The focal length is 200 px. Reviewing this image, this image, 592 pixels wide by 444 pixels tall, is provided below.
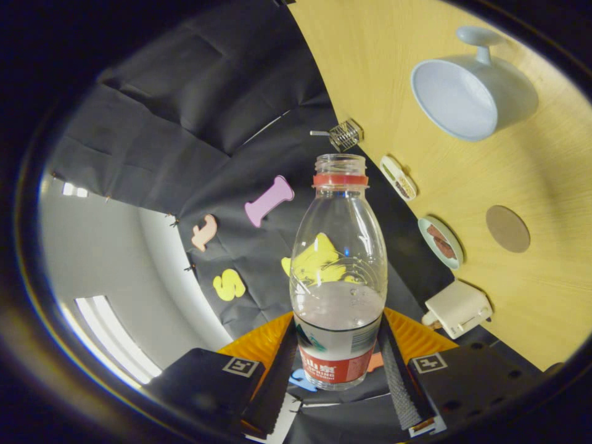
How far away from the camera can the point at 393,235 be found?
2.323 feet

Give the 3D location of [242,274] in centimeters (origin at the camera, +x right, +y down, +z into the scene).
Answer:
(-32.2, 33.7, 111.1)

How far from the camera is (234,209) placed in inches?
44.82

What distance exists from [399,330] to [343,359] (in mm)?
42

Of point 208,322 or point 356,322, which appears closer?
point 356,322

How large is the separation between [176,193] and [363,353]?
1497 mm

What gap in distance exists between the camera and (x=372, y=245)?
9.7 cm

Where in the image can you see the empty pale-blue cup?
(471,98)

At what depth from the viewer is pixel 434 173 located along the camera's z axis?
369 mm

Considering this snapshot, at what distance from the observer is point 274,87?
2.656 feet

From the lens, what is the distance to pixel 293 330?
0.383 ft

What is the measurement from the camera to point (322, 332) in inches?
3.79

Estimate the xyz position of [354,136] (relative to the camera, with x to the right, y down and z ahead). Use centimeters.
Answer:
(17.8, -32.3, 58.5)

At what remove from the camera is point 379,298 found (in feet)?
0.321

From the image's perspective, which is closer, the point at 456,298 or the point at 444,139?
the point at 444,139

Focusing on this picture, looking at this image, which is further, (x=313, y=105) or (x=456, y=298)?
(x=313, y=105)

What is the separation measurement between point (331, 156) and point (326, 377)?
16.5 centimetres

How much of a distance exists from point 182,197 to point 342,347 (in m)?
1.519
